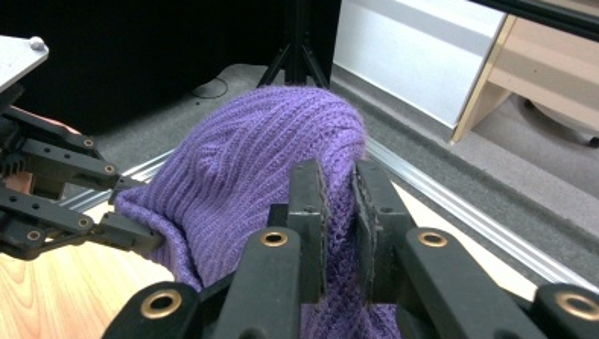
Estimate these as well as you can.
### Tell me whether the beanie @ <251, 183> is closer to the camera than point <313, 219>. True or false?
False

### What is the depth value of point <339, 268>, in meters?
0.093 meters

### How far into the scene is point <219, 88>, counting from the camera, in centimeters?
173.0 centimeters

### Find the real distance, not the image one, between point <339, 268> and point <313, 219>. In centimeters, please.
2.4 centimeters

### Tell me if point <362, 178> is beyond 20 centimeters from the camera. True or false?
False

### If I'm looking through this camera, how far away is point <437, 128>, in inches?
57.1 inches

